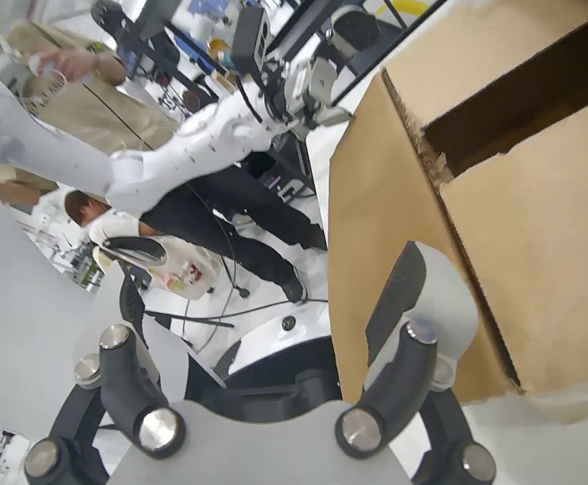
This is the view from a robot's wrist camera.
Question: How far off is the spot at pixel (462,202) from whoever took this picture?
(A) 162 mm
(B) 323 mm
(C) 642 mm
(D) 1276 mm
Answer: A

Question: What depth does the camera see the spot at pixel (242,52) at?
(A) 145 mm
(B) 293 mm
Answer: B

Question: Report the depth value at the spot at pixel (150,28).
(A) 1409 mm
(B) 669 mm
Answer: B

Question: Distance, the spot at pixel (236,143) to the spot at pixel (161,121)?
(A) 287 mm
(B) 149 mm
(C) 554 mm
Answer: C

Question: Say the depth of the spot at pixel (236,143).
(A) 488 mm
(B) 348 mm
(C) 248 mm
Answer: A

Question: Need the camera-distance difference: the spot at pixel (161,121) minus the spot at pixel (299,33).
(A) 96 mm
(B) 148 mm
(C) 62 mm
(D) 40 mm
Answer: B

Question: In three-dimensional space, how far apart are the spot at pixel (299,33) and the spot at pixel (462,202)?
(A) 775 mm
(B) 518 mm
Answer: A

